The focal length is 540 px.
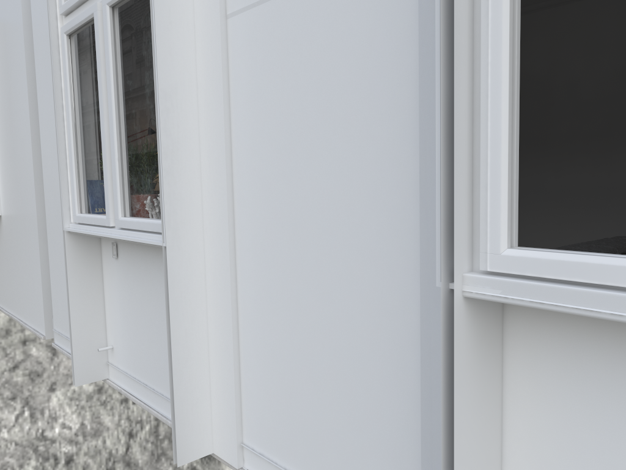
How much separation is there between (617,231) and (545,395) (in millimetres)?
4969

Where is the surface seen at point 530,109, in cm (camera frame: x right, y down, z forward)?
(236, -133, 588)

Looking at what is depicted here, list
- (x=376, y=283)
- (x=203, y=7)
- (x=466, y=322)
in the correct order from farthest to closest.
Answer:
(x=203, y=7)
(x=376, y=283)
(x=466, y=322)

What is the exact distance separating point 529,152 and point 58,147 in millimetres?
4909

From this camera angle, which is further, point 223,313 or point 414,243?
point 223,313

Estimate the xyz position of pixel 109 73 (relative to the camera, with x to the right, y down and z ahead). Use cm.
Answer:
(-82, -64, 218)

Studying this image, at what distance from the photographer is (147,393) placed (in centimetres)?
249

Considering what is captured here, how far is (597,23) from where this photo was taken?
531cm

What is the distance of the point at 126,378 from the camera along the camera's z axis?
8.74ft

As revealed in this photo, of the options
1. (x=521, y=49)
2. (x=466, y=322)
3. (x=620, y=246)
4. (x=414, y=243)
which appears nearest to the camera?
(x=466, y=322)

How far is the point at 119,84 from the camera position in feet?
7.12

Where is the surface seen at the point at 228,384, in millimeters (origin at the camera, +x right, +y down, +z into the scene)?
(-295, 528, 1900)

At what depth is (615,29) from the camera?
519 cm

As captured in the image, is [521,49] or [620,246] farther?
[521,49]

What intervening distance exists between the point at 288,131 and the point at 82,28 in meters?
1.41

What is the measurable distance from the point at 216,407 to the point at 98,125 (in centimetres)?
132

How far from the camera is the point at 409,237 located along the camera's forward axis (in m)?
1.28

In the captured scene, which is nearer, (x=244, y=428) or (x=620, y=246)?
(x=244, y=428)

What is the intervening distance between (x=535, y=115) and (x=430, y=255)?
5.27 meters

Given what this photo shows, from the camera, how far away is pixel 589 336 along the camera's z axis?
3.26 ft

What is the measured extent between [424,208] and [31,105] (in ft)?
10.6

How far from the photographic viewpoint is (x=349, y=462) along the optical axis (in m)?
1.51

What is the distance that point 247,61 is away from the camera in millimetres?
1708
